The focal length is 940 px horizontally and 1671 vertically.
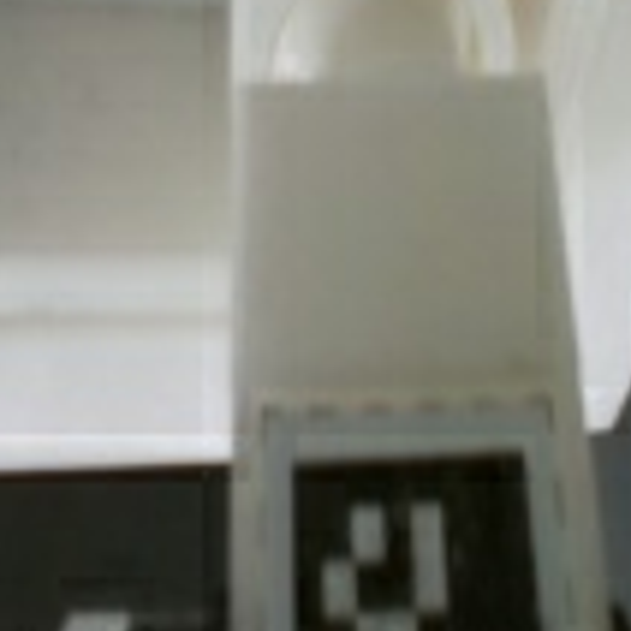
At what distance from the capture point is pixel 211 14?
137 mm

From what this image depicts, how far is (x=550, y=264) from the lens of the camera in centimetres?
8.1

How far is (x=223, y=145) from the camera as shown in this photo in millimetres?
129

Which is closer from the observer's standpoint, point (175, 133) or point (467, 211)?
point (467, 211)

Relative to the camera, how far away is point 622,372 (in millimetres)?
141

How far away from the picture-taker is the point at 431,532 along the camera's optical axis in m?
0.076

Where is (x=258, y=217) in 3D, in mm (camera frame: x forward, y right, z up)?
(80, -5, 5)

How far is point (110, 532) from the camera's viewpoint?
21.6 centimetres

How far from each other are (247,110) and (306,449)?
18 mm

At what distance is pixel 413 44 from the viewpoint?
0.292 ft

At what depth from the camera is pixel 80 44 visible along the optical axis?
5.25 inches

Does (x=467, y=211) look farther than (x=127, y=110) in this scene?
No

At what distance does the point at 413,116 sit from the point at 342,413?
0.017m

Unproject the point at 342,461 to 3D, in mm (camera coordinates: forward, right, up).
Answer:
(77, 2, -7)

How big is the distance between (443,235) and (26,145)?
68 millimetres

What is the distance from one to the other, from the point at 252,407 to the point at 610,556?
178mm
